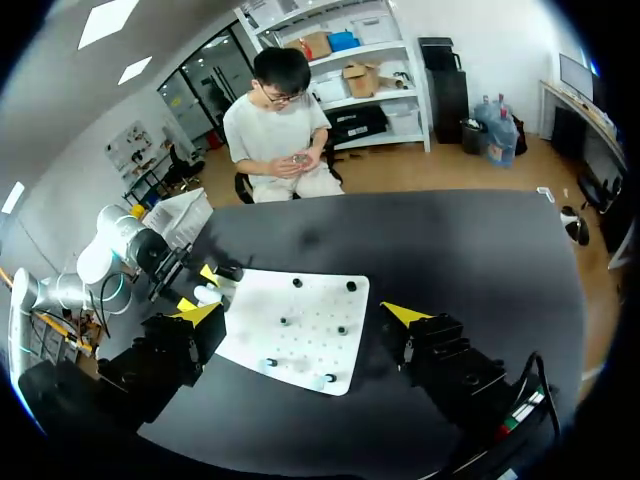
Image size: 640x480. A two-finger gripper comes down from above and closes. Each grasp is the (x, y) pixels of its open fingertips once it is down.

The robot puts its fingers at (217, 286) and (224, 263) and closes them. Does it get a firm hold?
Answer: No

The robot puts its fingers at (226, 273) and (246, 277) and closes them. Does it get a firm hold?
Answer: No

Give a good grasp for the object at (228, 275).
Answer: [[229, 289], [238, 262]]

